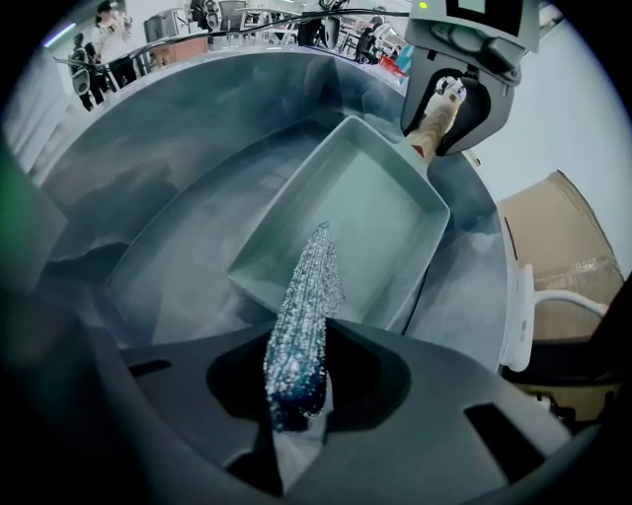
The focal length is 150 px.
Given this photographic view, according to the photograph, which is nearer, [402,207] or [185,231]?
[185,231]

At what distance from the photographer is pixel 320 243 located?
0.390 ft

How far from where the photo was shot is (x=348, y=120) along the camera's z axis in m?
0.117

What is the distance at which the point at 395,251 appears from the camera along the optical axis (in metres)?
0.163

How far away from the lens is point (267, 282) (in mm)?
128

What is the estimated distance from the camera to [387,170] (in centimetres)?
15.4

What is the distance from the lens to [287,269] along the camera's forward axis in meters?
0.145

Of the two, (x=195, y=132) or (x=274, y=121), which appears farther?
(x=274, y=121)

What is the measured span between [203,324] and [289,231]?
0.125 meters

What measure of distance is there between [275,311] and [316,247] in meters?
0.064

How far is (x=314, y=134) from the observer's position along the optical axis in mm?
215

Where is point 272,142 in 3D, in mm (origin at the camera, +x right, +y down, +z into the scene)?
(-62, -153, 184)

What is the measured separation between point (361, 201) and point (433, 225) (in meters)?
0.094

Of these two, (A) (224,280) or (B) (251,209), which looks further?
(B) (251,209)

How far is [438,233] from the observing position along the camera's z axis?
0.139 m

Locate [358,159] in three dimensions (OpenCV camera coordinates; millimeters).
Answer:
(51, -102, 153)

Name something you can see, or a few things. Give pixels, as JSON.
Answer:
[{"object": "silvery mesh scrubber", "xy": [309, 286]}]

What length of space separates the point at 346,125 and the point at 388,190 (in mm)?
86
